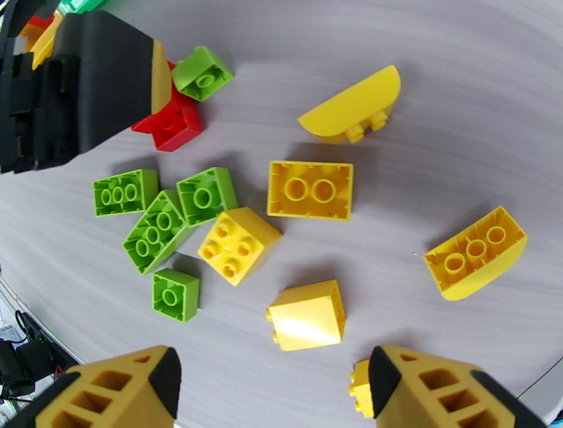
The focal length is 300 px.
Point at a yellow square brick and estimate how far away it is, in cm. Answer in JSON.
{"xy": [241, 239], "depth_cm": 16.3}
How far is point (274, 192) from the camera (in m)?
0.174
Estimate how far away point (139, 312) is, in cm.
24.3
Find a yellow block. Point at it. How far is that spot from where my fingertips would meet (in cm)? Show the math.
Where the fingertips would meet: pixel (287, 365), depth ~ 9.0 cm
Yellow block: pixel (303, 189), depth ~ 17.2 cm
Forward = object depth - fingertip depth = 17.2 - 9.0 = 8.2 cm
Right of the fingertips ~ 1.1 cm
Down from the fingertips ~ -6.5 cm
Straight-line distance = sqrt(forward**2 + right**2 + down**2) = sqrt(8.2**2 + 1.1**2 + (-6.5)**2) = 10.5 cm
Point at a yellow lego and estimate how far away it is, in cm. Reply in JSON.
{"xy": [343, 117], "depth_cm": 14.8}
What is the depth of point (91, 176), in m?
0.247
